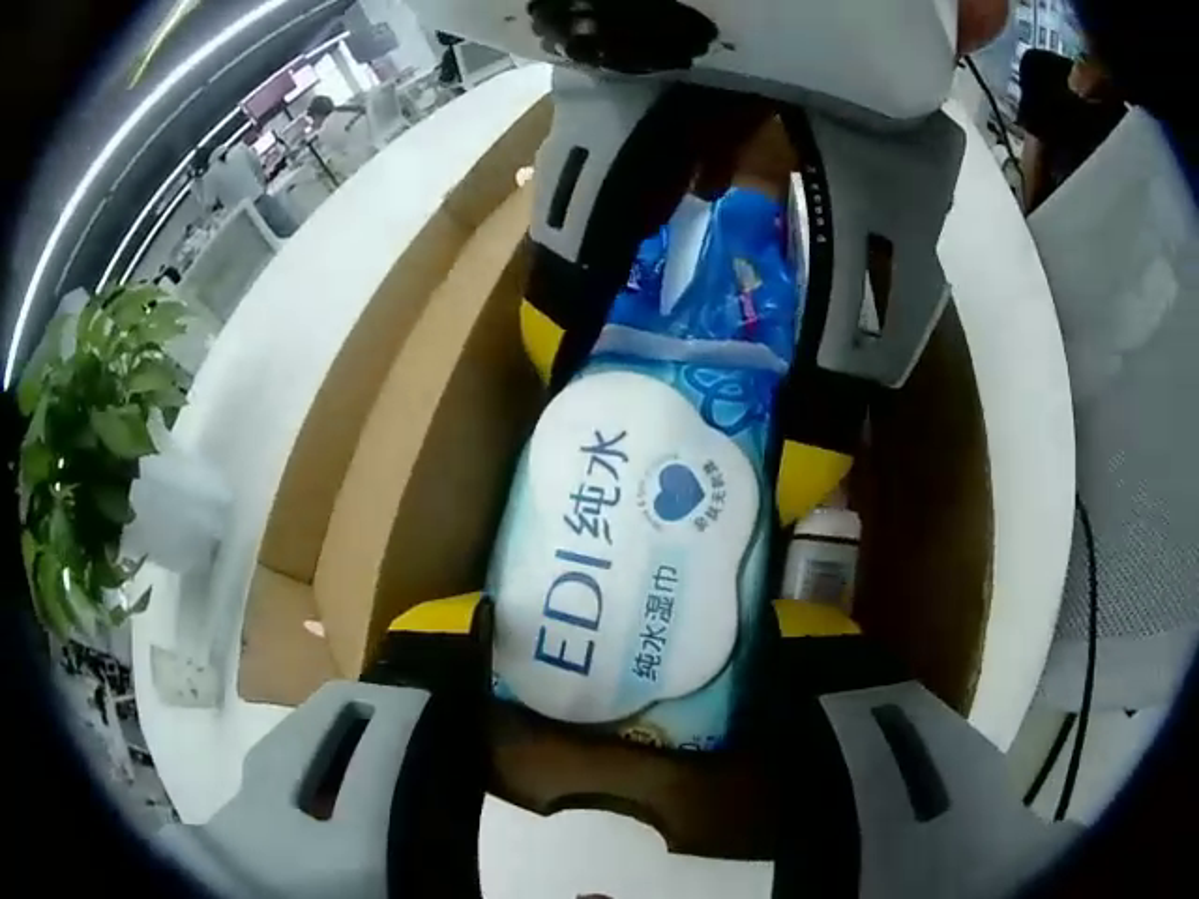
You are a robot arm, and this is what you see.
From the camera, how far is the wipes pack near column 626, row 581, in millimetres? approx. 105 mm
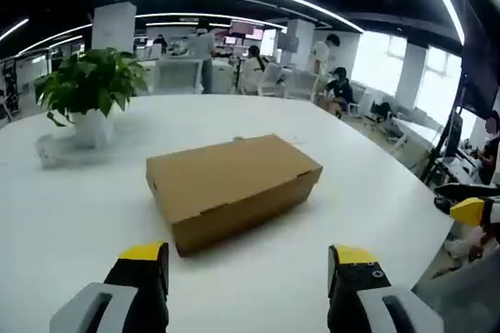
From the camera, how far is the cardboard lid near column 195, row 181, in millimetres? approx. 282 mm
